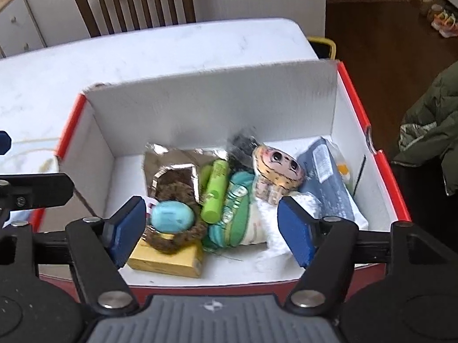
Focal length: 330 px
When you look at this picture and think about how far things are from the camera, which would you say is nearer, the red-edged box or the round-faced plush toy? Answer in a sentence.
The round-faced plush toy is closer.
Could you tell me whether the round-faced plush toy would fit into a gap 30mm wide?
no
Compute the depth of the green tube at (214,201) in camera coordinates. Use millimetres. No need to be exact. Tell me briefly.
Maybe 289mm.
